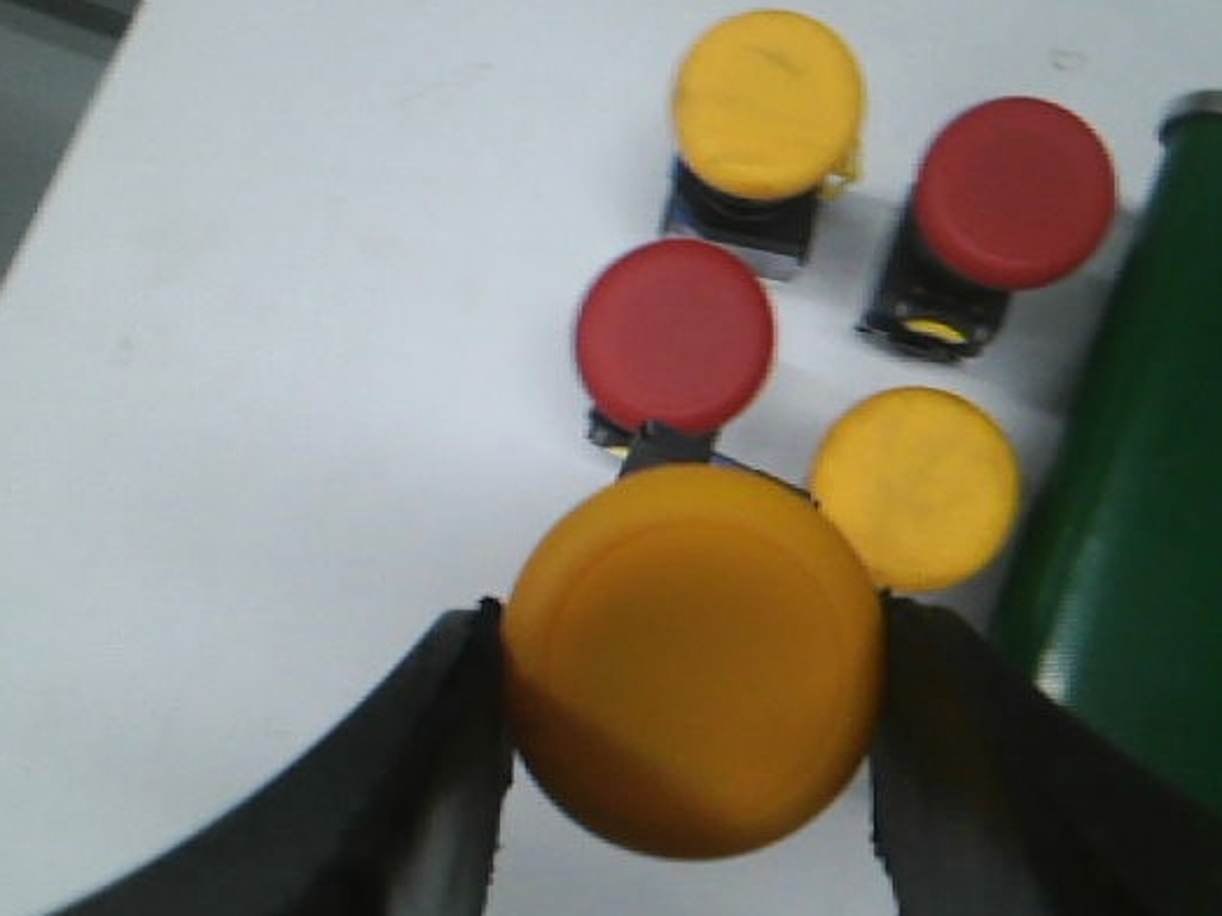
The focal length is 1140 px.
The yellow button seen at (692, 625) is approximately 3.8cm in width.
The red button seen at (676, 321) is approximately 3.6cm in width.
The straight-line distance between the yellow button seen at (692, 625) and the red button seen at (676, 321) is 10.8cm.
